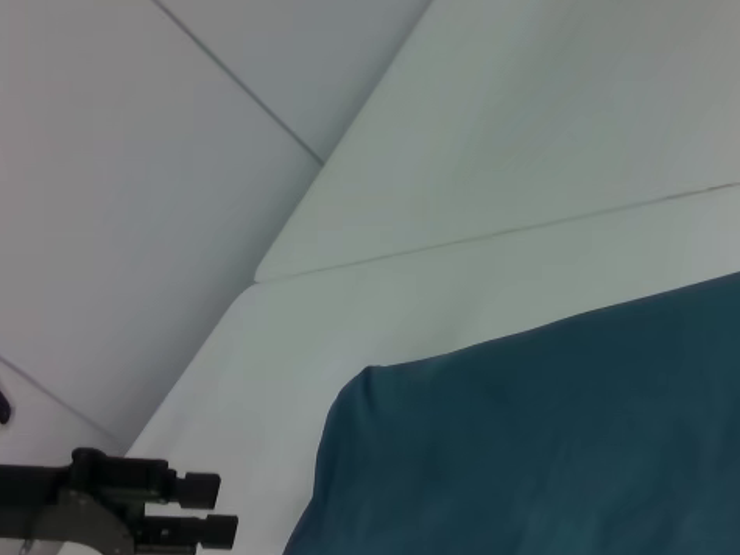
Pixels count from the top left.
nearest pick (the shirt at pixel x=627, y=459, the surface at x=398, y=198)	The shirt at pixel x=627, y=459.
line length the surface at x=528, y=499 to the shirt at pixel x=627, y=459	5.9 centimetres.
farther from camera (the surface at x=483, y=307 vs the surface at x=165, y=226)	The surface at x=165, y=226.
3D dist the surface at x=165, y=226 to the surface at x=664, y=289	68.0 centimetres.
true distance the surface at x=398, y=198 to the surface at x=483, y=307	27.4 centimetres.
spatial distance the surface at x=318, y=487 to the surface at x=114, y=189	56.1 centimetres.
the surface at x=318, y=487 depth (from camera)	60.8 centimetres.
